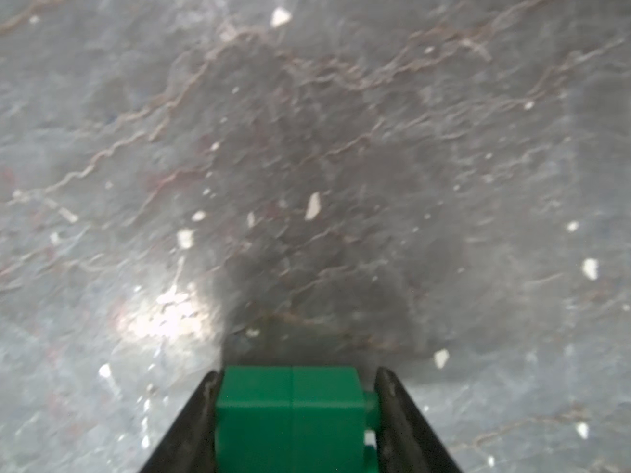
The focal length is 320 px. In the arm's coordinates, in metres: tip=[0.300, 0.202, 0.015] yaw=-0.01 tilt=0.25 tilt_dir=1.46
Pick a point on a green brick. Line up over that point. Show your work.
Green brick: pixel (291, 415)
Going straight down, the gripper lands at: (306, 385)
Gap right in the picture ≈ -0.004 m
Gap up in the picture ≈ 0.004 m
Picture right, in the arm's axes = (cos(yaw), sin(yaw)) = (cos(-0.01), sin(-0.01)) = (1.000, -0.010)
Picture up, in the arm's axes = (-sin(yaw), cos(yaw)) = (0.010, 1.000)
Move = gap right * picture right + gap up * picture up = -0.004 * (1.000, -0.010) + 0.004 * (0.010, 1.000) = (-0.004, 0.004) m
New position = tip + move = (0.300, 0.202) + (-0.004, 0.004) = (0.296, 0.206) m
Distance to move = sqrt((-0.004)^2 + 0.004^2) = 0.006 m
Lined up to begin with (within 0.02 m)? 0.006 < 0.02, so yes
